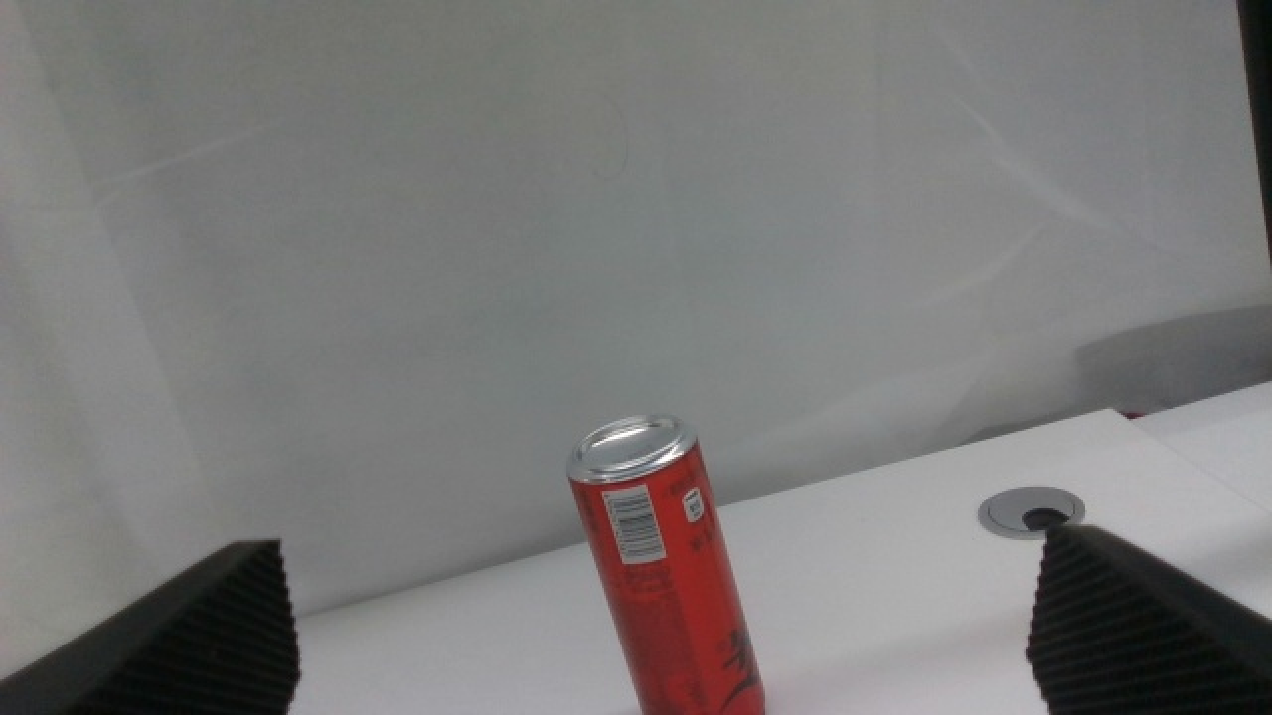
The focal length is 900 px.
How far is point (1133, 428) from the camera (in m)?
0.556
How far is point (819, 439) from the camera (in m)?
0.626
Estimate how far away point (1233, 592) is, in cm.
39.7
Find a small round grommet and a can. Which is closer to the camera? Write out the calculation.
Small round grommet: pixel (1030, 511), depth ≈ 49.6 cm
Can: pixel (666, 567), depth ≈ 34.5 cm
Depths: 34.5 < 49.6
Answer: can
